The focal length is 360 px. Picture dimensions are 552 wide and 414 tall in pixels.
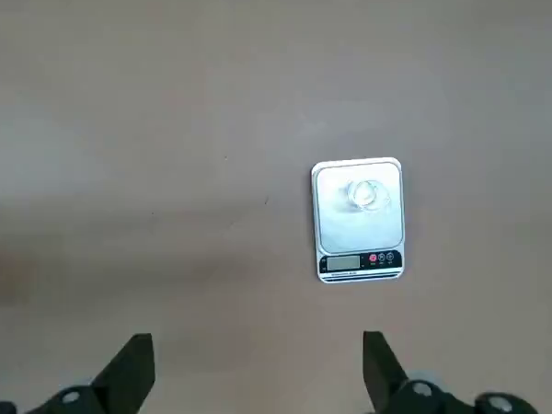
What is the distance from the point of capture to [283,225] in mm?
607

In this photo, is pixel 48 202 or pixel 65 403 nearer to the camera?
pixel 65 403

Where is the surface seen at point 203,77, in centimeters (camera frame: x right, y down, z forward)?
(-11.7, -20.9, 57.9)

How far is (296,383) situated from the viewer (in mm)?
634

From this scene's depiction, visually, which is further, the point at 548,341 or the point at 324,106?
the point at 548,341

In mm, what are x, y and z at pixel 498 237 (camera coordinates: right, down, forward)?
(387, 54, 610)

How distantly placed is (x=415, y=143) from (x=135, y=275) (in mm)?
525

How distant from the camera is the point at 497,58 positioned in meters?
0.58

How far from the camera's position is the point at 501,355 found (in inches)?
24.89

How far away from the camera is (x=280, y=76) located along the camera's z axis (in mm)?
579

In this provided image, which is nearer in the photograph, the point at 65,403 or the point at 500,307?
the point at 65,403

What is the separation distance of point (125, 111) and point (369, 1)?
0.43 meters

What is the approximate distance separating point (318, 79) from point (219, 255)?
13.24 inches

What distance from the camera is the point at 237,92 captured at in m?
0.58

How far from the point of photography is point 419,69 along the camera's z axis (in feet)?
1.90

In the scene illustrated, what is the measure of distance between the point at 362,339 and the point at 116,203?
486 millimetres

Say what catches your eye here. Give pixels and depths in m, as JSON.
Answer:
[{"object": "measuring cup", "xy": [362, 193], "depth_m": 0.565}, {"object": "white electronic scale", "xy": [357, 220], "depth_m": 0.575}]

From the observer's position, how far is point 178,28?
57.0cm
